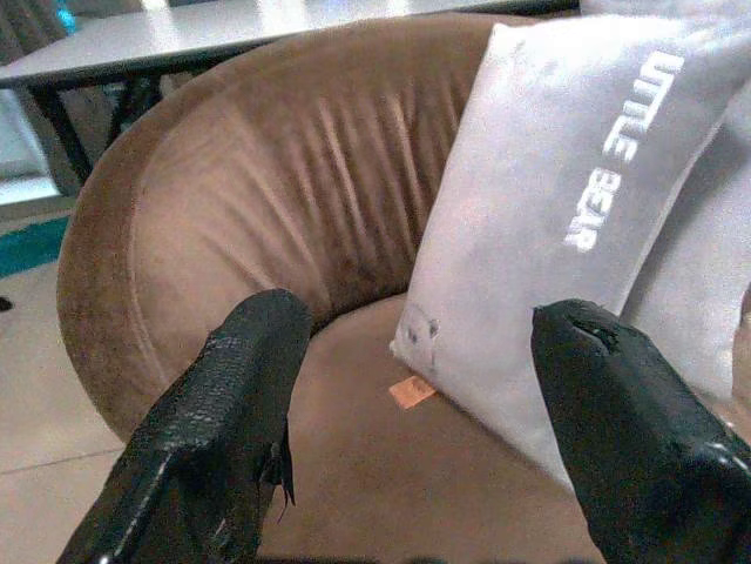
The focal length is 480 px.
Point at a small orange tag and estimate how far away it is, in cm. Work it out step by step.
Location: (411, 391)
Edge pixels: (404, 378), (419, 404)
Apparent span = sqrt((419 - 404)^2 + (404 - 378)^2) = 30 px
Real span ≈ 3.8 cm
Distance = focal length * real span / apparent span = 480 * 3.8 / 30 = 60.8 cm
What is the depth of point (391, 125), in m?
0.662
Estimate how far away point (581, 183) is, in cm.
40.1
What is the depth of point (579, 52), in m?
0.411
